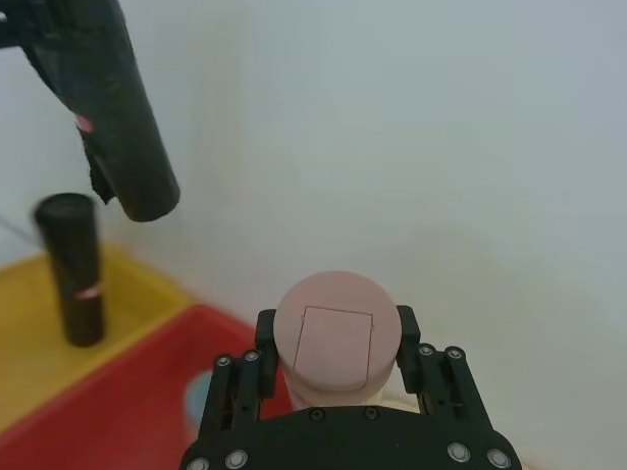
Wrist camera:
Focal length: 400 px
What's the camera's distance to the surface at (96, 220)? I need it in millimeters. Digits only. 373
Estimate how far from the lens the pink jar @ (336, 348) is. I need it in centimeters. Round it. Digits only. 15
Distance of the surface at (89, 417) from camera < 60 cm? Yes
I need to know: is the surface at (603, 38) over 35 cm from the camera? No
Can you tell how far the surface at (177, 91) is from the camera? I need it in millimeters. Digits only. 367
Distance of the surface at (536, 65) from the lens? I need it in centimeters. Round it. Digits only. 23
